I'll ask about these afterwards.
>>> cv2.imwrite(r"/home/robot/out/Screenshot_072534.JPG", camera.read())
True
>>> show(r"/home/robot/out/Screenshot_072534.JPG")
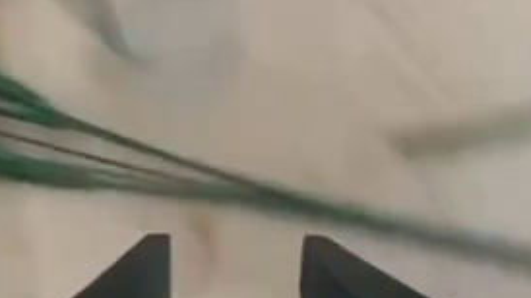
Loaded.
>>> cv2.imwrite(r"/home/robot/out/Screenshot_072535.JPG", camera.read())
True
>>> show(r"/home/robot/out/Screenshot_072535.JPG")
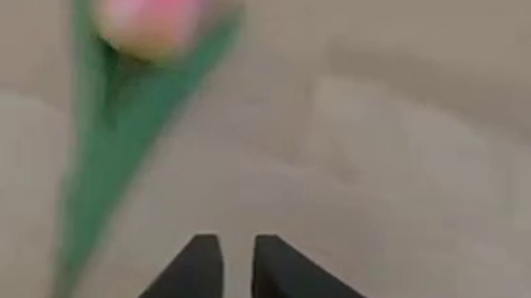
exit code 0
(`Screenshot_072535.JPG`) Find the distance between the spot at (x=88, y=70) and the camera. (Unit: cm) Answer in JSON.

{"estimate_cm": 20.6}

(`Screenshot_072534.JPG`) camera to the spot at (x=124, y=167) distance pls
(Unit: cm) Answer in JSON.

{"estimate_cm": 25.1}

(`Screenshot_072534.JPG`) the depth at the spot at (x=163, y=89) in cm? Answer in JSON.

{"estimate_cm": 25.7}

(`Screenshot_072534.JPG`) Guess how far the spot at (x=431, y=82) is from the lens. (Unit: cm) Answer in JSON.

{"estimate_cm": 23.7}

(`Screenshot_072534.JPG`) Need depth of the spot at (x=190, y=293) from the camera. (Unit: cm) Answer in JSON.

{"estimate_cm": 23.2}

